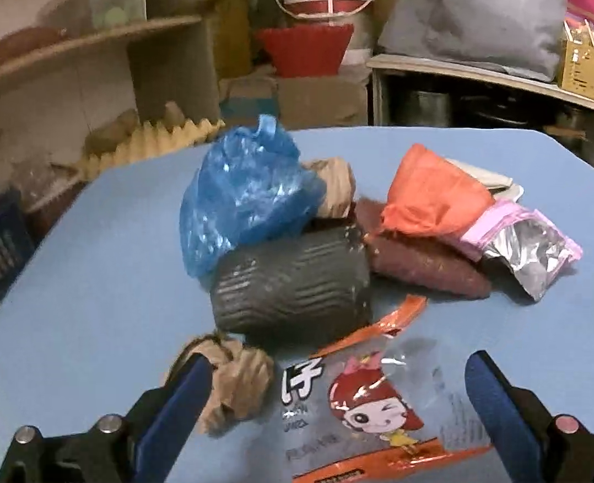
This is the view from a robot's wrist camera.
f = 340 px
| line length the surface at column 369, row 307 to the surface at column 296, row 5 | 94.4 centimetres. |
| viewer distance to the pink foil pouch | 16.7 centimetres. |
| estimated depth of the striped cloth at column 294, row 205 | Striped cloth not visible. |
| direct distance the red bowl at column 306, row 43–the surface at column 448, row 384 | 72.7 centimetres. |
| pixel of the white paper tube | Not in the image. |
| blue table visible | Yes. |
